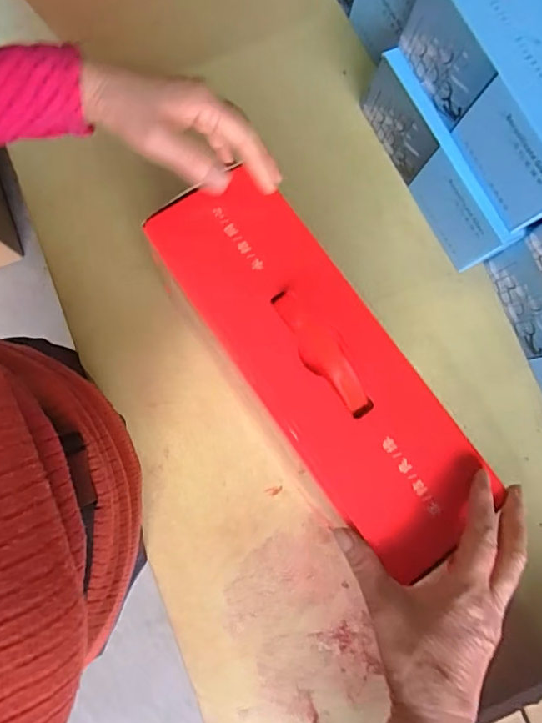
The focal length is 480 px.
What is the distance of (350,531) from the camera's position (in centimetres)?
36.6

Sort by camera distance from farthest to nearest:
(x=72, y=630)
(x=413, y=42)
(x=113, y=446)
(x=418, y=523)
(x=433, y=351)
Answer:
(x=433, y=351), (x=413, y=42), (x=113, y=446), (x=418, y=523), (x=72, y=630)

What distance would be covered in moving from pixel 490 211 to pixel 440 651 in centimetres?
47.6

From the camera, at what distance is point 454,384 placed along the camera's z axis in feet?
2.23

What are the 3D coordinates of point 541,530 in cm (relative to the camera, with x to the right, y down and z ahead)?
(33.8, 20.2, 65.9)

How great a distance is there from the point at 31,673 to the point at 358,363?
0.27m

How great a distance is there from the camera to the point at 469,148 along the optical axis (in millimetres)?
573

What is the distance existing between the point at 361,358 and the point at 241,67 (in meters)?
0.58

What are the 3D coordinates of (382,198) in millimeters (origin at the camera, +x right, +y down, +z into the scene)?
(165, -254, 703)

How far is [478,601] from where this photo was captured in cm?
33.2

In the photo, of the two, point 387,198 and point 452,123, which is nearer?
point 452,123

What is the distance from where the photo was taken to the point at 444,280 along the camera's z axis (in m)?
0.69

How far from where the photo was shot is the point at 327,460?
1.199 ft

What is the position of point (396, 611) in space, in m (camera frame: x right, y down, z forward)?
(0.079, 0.155, 0.337)

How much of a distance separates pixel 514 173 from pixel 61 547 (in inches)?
22.19

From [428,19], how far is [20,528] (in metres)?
0.64

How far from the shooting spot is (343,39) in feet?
2.29

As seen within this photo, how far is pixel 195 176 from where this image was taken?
1.046ft

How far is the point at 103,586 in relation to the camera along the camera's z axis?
375 mm

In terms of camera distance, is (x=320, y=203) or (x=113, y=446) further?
(x=320, y=203)

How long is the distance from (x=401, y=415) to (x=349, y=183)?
1.514ft

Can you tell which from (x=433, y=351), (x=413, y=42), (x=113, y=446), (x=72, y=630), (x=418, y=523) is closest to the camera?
(x=72, y=630)

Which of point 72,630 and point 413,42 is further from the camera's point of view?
point 413,42
